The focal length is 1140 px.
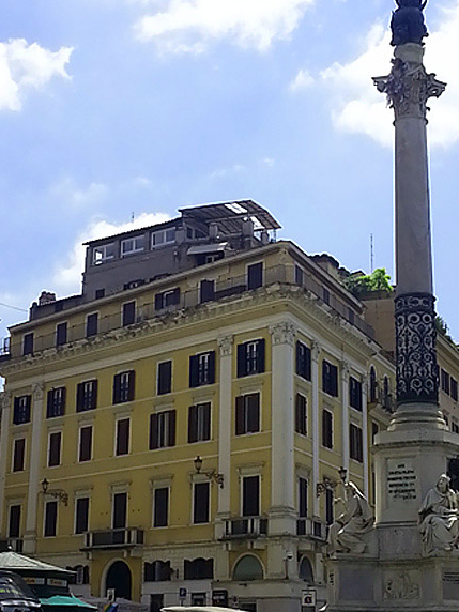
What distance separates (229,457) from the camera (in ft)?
157

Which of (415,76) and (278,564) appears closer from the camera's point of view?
(415,76)

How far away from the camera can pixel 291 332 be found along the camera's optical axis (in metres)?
47.2

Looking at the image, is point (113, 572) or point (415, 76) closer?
point (415, 76)

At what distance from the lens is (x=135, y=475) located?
51063 mm

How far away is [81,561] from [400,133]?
29869mm

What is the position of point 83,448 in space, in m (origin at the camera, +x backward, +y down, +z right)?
(-53.94, 6.74, -6.86)

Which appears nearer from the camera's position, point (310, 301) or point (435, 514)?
point (435, 514)

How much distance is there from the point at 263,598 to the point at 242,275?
14.0m

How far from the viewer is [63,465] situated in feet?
179

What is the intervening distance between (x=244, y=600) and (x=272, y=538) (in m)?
2.71

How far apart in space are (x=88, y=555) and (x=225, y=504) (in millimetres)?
8205

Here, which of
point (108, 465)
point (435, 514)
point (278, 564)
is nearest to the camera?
point (435, 514)

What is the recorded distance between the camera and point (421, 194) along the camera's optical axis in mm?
28762

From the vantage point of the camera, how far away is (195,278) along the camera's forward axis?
52251mm

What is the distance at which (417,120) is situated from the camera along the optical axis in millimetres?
29366

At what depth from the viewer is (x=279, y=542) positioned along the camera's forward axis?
4471 centimetres

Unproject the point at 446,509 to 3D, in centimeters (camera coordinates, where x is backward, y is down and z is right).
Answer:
(-2580, 460, 490)

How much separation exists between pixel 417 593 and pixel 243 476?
2178 cm

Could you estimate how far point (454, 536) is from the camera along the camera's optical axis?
2533 cm

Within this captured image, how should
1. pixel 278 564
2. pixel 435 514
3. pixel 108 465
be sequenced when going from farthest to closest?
pixel 108 465 → pixel 278 564 → pixel 435 514

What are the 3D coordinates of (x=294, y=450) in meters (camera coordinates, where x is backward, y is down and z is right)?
(-46.73, 5.92, 2.67)

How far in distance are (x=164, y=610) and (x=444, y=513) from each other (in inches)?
263
